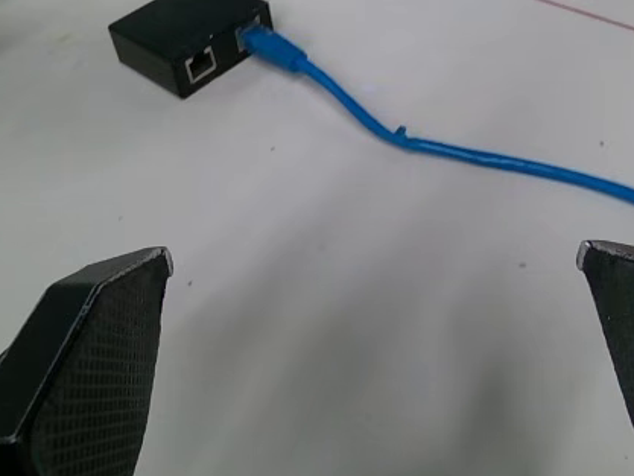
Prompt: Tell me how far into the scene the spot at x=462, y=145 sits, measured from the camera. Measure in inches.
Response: 8.8in

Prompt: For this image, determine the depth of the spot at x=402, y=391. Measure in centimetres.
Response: 16.2cm

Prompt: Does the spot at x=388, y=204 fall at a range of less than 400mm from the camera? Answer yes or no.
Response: yes

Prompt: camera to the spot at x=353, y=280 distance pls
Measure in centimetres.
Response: 18.8cm

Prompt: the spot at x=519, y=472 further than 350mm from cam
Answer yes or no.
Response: no

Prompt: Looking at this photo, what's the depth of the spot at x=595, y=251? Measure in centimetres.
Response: 9.9cm

